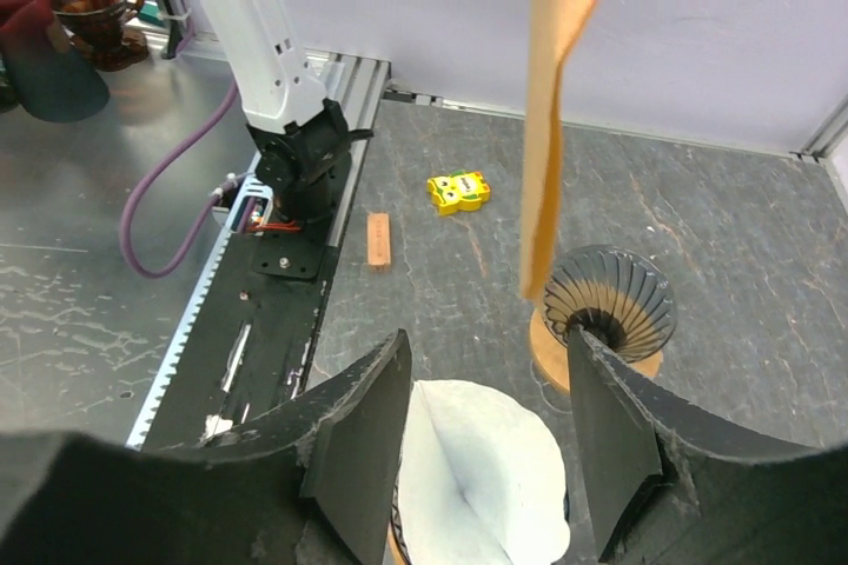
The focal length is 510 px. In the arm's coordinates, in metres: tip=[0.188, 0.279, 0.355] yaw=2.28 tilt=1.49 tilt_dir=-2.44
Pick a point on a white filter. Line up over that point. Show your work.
White filter: pixel (492, 472)
Going straight down, the gripper lands at: (444, 474)
Error right in the image ≈ 0.027 m
Error up in the image ≈ 0.004 m
Image right, in the arm's axes = (cos(yaw), sin(yaw)) = (cos(2.28), sin(2.28)) = (-0.651, 0.759)
Image up, in the arm's axes = (-sin(yaw), cos(yaw)) = (-0.759, -0.651)
Move = error right × image right + error up × image up = 0.027 × (-0.651, 0.759) + 0.004 × (-0.759, -0.651) = (-0.021, 0.018) m
Goal = tip + move = (0.188, 0.279) + (-0.021, 0.018) = (0.167, 0.297) m
Distance to move = √((-0.021)² + 0.018²) = 0.028 m
Lined up before the move (within 0.02 m)? 0.028 ≥ 0.02, so no
